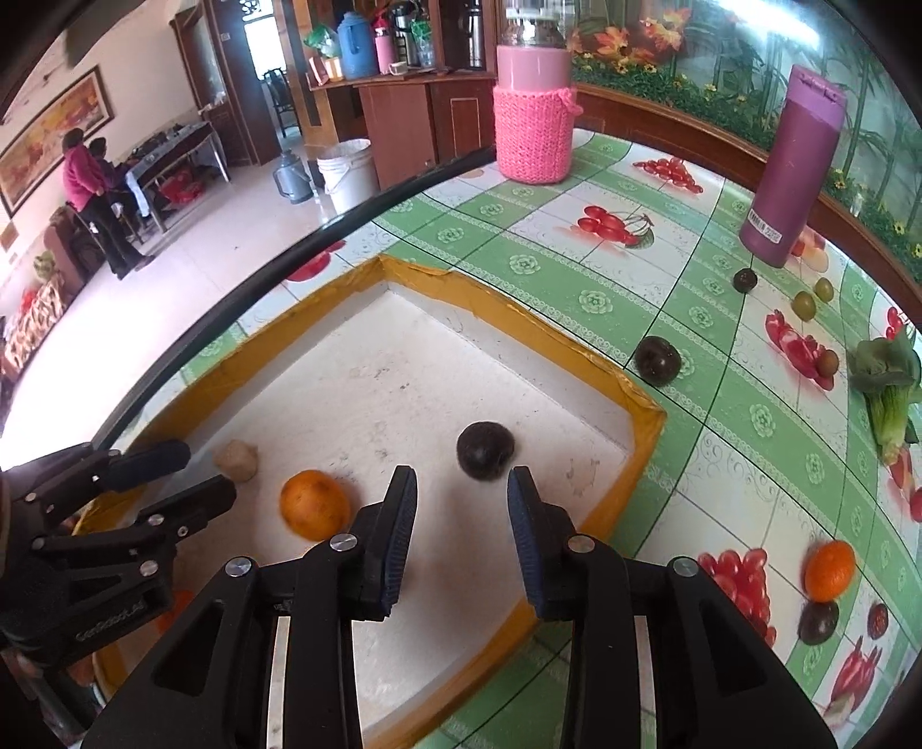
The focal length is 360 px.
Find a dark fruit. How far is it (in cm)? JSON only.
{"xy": [484, 446], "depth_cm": 14.7}
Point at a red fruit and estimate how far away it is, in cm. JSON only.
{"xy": [728, 563], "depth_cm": 12.0}
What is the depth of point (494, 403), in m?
0.178
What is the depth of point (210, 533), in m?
0.146
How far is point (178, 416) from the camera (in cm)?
15.3
